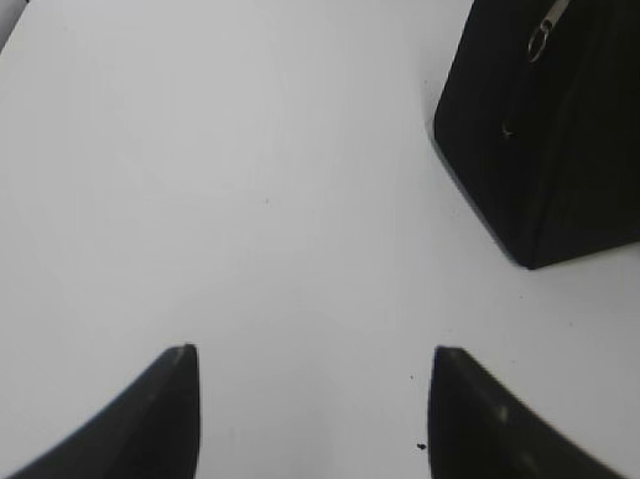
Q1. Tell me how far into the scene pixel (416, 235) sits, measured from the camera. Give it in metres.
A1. 0.413

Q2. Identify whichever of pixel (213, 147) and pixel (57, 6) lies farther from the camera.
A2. pixel (57, 6)

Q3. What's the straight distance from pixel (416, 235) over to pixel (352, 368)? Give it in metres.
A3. 0.112

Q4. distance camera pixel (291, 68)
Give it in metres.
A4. 0.552

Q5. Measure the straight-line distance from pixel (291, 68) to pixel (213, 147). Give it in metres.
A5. 0.127

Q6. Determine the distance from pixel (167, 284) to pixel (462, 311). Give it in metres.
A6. 0.184

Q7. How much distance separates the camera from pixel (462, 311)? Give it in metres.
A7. 0.370

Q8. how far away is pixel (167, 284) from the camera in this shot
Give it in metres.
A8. 0.385

